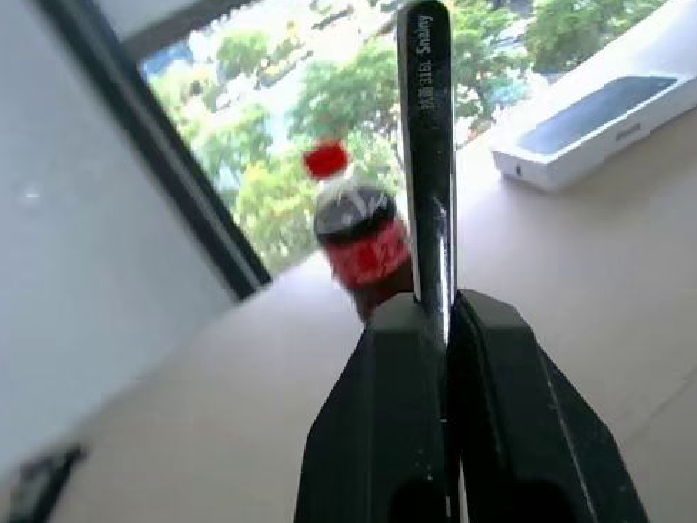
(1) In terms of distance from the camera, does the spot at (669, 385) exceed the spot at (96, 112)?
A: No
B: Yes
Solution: A
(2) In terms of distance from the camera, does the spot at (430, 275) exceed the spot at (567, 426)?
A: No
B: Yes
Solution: B
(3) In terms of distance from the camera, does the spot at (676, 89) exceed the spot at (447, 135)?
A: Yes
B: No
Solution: A
